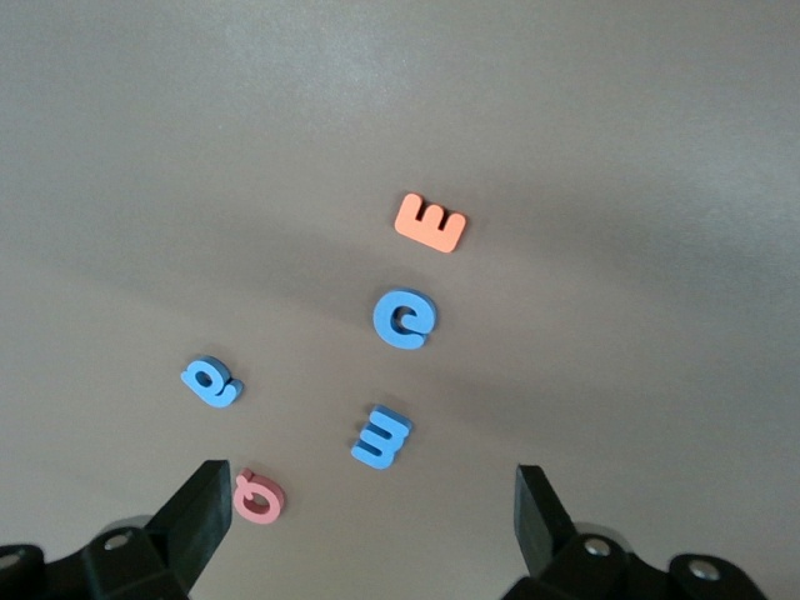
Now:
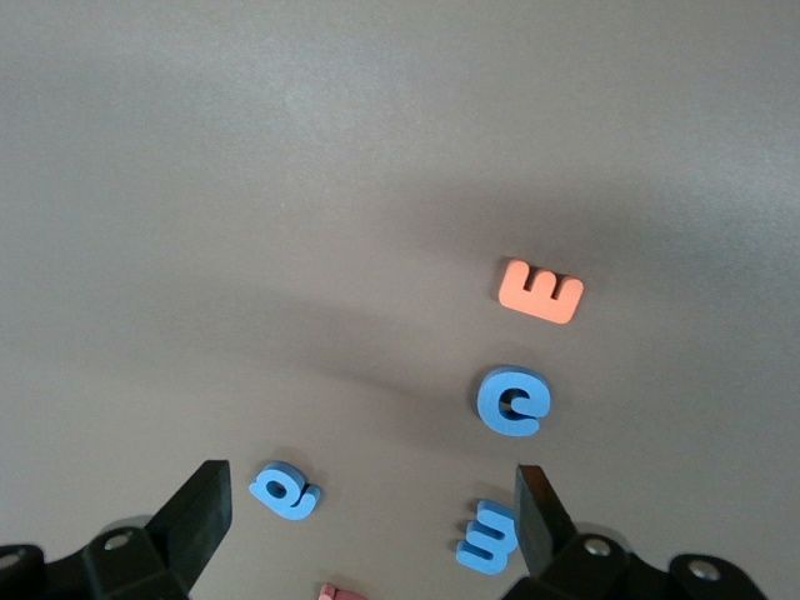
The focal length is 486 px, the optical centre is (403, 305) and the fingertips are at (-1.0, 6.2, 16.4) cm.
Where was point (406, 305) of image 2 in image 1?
[320, 226]
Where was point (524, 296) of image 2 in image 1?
[415, 225]
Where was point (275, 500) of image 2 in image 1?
[202, 388]
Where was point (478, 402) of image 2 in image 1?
[374, 316]
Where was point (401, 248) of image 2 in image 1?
[318, 174]
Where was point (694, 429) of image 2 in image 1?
[556, 357]
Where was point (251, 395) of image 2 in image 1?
[188, 295]
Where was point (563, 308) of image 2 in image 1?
[447, 238]
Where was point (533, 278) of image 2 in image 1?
[424, 210]
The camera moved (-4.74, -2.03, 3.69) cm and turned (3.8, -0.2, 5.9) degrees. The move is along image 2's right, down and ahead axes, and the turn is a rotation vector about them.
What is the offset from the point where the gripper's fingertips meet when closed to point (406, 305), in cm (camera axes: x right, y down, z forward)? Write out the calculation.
Match in image 1: (320, 226)
Lens distortion: small
Corrected for the turn = (320, 226) rotated by (-3.8, 0.2, -5.9) degrees = (316, 268)
Disparity in x = 316 - 406 = -90 px
Pixels from centre = 316 - 403 = -87 px
Depth = (focal length * move right - pixels from centre * move ahead) / disparity = (486 * (-4.74) - (-87) * 3.69) / (-90) = (-2303.64 - (-321.03)) / (-90) = -1982.61 / (-90) = 22.0 cm
Right of the camera = (x - centre x) * depth / focal length = (406 - 403) * 22.0 / 486 = 0.1 cm
Down from the camera = (y - centre y) * depth / focal length = (305 - 305) * 22.0 / 486 = 0.0 cm
Offset = (right, down, depth) - fingertips = (0.1, 0.0, 22.0) - (-1.0, 6.2, 16.4) = (1.1, -6.2, 5.6) cm
Between the fingers? no
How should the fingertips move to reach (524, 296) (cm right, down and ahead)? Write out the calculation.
Match in image 1: (415, 225)
Lens distortion: small
Corrected for the turn = (415, 225) rotated by (-3.8, 0.2, -5.9) degrees = (410, 257)
Disparity in x = 410 - 524 = -114 px
Pixels from centre = 410 - 403 = 7 px
Depth = (focal length * move right - pixels from centre * move ahead) / disparity = (486 * (-4.74) - 7 * 3.69) / (-114) = (-2303.64 - 25.83) / (-114) = -2329.47 / (-114) = 20.4 cm
Right of the camera = (x - centre x) * depth / focal length = (524 - 403) * 20.4 / 486 = 5.1 cm
Down from the camera = (y - centre y) * depth / focal length = (296 - 305) * 20.4 / 486 = -0.4 cm
Offset = (right, down, depth) - fingertips = (5.1, -0.4, 20.4) - (-1.0, 6.2, 16.4) = (6.1, -6.6, 4.0) cm
Between the fingers? no
